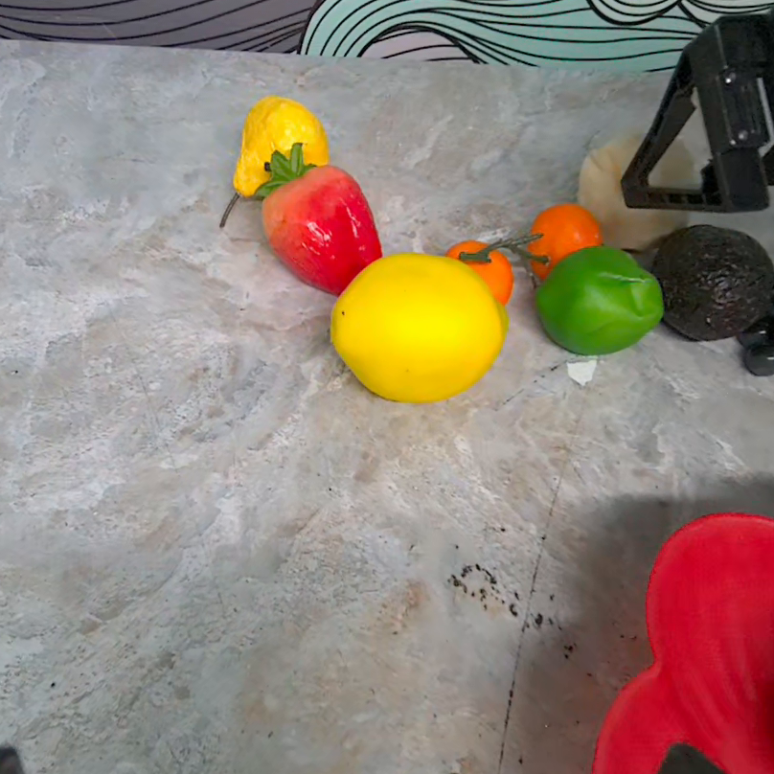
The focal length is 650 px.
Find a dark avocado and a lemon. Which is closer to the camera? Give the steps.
Dark avocado: at (714, 268), depth ≈ 33.6 cm
Lemon: at (421, 320), depth ≈ 29.6 cm
Comparison: 29.6 < 33.6
Answer: lemon
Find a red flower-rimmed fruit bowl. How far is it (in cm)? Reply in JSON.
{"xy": [714, 599], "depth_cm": 25.1}
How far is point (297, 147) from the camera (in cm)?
36.4
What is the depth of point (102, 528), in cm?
28.3
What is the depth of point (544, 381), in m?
0.35
